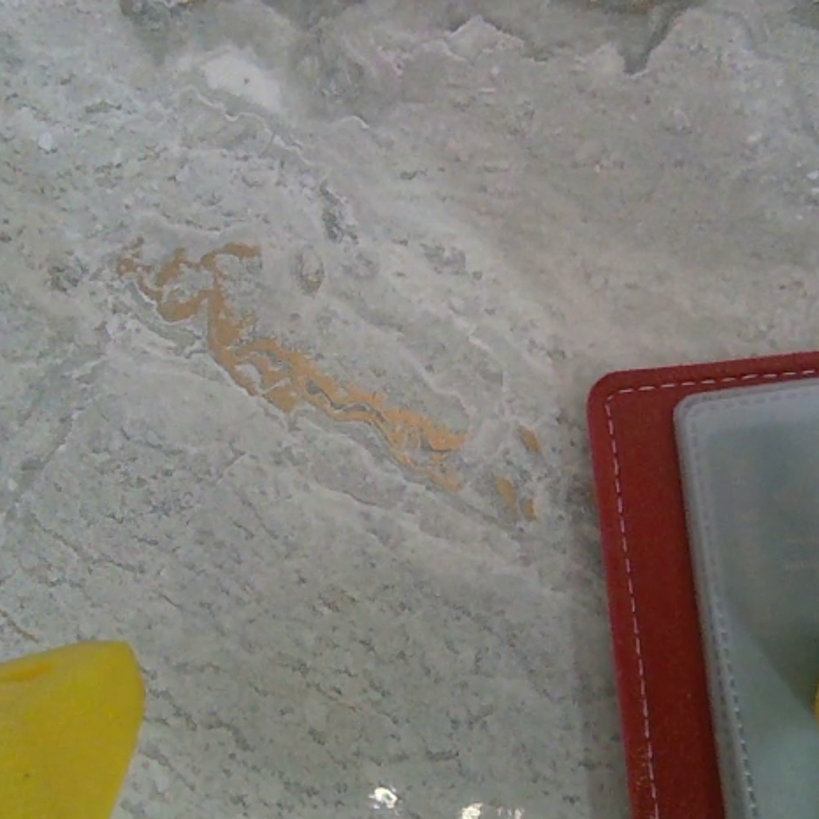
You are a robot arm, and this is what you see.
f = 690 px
Distance and direction, both horizontal and vertical, from the gripper's aim to the open rectangular card holder seen at (633,580)?
=> Slide 2.4 cm to the right and 0.4 cm up.
What advance is still needed to bring the fingertips level with the open rectangular card holder seen at (633,580)?
=> 1.6 cm.
